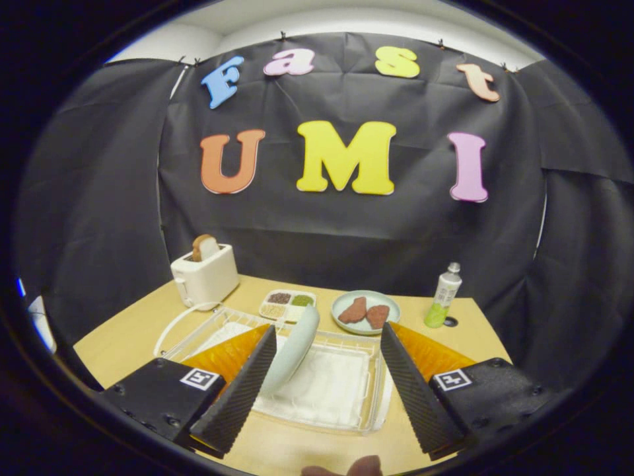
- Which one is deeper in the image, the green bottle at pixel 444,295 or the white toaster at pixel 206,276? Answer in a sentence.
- Comparing how far the white toaster at pixel 206,276 and the green bottle at pixel 444,295 are from the camera, the farther is the white toaster.
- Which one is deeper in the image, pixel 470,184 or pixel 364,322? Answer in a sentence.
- Comparing how far pixel 364,322 and pixel 470,184 are from the camera, the farther is pixel 470,184.
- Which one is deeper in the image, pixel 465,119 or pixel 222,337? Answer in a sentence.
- Comparing how far pixel 222,337 and pixel 465,119 are from the camera, the farther is pixel 465,119.
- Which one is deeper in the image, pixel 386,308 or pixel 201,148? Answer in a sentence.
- Comparing how far pixel 201,148 and pixel 386,308 are from the camera, the farther is pixel 201,148.
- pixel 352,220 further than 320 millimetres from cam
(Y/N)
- Y
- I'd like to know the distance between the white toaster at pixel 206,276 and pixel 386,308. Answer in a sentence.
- The estimated distance from pixel 386,308 to the white toaster at pixel 206,276 is 529 millimetres.
